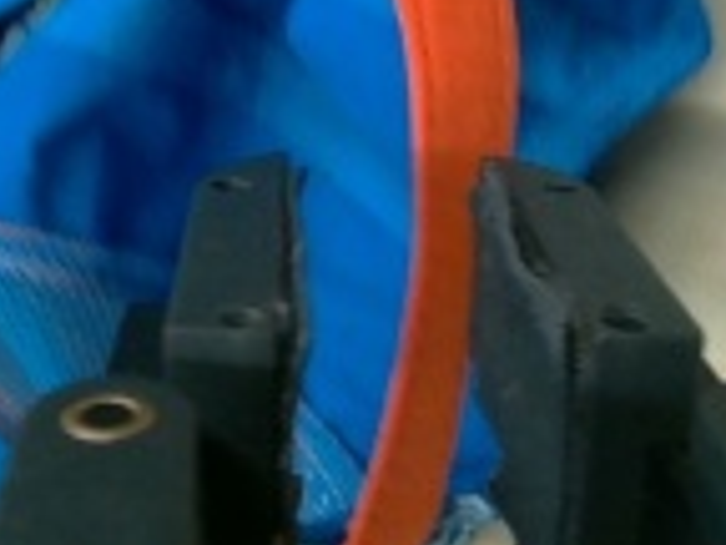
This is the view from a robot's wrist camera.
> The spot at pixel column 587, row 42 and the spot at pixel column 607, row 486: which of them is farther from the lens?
spot at pixel column 587, row 42
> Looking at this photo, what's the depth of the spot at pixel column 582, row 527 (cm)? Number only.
8
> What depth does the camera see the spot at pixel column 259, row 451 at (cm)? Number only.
8
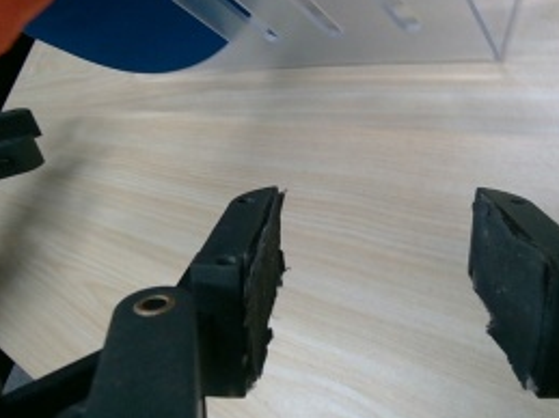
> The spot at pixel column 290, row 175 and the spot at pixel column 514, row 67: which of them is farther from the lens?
spot at pixel column 290, row 175
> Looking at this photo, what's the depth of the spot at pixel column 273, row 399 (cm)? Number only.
20
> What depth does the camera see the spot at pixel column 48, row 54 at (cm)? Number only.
52
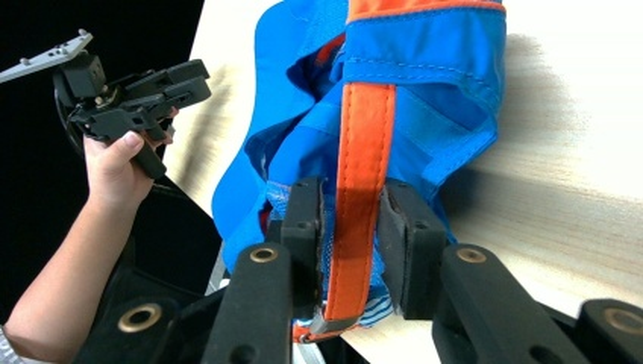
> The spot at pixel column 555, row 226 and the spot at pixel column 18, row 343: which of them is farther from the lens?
spot at pixel column 18, row 343
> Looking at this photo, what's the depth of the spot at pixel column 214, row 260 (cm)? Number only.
133
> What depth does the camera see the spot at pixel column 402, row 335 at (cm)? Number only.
15
